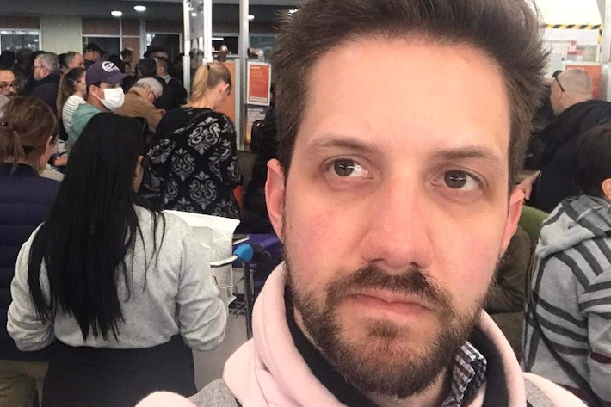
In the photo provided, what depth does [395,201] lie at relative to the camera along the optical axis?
783 millimetres

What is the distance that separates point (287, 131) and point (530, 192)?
2.65m

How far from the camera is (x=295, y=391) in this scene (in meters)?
0.76

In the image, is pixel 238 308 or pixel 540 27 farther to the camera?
pixel 238 308

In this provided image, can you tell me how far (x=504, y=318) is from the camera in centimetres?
256

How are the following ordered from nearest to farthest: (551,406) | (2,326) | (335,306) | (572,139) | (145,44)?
(335,306) < (551,406) < (2,326) < (572,139) < (145,44)

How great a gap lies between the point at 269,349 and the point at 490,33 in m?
0.53

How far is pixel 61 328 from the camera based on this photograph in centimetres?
202

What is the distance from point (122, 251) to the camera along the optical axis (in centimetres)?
193

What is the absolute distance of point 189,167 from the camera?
3491 millimetres

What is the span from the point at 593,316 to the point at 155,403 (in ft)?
4.40

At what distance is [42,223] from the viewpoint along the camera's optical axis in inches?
82.1

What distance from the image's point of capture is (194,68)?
583 cm

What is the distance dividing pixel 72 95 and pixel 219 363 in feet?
8.95

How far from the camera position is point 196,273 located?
79.5 inches

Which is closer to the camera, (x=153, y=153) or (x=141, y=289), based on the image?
(x=141, y=289)

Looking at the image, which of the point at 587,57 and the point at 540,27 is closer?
the point at 540,27

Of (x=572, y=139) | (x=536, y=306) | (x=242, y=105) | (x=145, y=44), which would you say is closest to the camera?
(x=536, y=306)

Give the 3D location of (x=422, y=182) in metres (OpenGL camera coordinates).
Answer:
(0.15, 0.03, -0.81)

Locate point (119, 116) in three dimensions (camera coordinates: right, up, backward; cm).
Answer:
(-59, 28, -206)

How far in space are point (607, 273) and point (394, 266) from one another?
1209 mm

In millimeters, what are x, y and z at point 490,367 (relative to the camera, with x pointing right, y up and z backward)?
(266, -235, -940)

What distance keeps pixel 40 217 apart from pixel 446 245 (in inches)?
70.4
